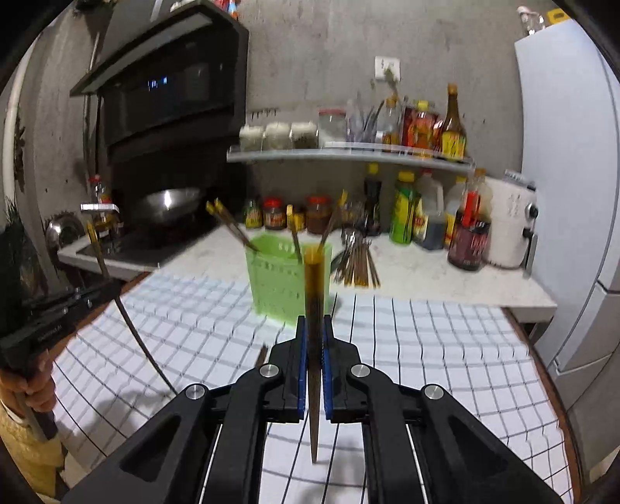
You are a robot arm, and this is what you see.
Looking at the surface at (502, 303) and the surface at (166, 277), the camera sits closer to the surface at (502, 303).
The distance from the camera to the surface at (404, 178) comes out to 68.5 centimeters.
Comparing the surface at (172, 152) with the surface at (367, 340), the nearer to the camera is the surface at (367, 340).
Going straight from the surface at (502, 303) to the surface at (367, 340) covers 38.8 centimeters.
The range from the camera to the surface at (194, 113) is 71.0 centimeters.
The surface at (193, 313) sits 42.4 centimeters from the camera.
